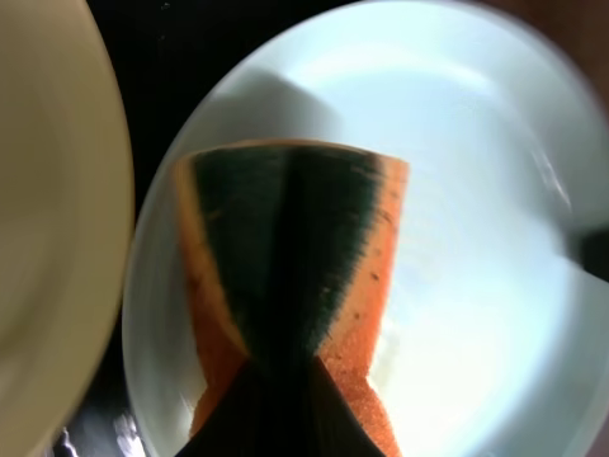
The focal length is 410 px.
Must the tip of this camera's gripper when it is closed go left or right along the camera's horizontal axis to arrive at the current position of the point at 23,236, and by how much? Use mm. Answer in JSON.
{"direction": "left", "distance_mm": 68}

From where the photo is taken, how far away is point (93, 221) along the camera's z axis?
11.2 cm

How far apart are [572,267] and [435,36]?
11.7cm

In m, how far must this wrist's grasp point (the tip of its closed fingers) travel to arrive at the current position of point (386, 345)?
0.077

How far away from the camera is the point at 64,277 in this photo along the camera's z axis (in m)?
0.109

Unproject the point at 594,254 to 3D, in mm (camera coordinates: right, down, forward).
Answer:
(114, 10, 167)

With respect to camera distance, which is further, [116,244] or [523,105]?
[523,105]

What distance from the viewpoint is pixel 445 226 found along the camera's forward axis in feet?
0.548

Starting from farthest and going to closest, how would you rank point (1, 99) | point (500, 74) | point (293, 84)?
point (500, 74) > point (293, 84) > point (1, 99)

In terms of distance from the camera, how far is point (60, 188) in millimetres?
108

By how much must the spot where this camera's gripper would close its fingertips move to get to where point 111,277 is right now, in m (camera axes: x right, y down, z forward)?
(-0.049, -0.020, 0.020)

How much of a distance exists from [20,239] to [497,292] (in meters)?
0.177

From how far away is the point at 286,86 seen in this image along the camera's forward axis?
131 millimetres

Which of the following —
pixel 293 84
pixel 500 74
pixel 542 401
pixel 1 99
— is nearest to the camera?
pixel 1 99

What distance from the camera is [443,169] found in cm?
16.2

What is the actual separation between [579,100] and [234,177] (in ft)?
0.514

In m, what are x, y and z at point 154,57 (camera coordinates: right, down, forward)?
(-0.045, -0.051, 0.120)

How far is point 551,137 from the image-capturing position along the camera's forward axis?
17.5 centimetres

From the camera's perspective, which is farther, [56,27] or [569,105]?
[569,105]

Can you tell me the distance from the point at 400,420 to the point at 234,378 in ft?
0.364

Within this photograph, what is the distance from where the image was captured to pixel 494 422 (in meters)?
0.184

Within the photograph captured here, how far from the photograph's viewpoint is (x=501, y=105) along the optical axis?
165 mm

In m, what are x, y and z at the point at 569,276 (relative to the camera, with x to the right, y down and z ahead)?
(0.115, 0.021, 0.185)

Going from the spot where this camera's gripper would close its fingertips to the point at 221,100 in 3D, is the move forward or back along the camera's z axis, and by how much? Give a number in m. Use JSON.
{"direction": "forward", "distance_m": 0.027}

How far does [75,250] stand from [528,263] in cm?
17.5

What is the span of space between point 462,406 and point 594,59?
19.3 cm
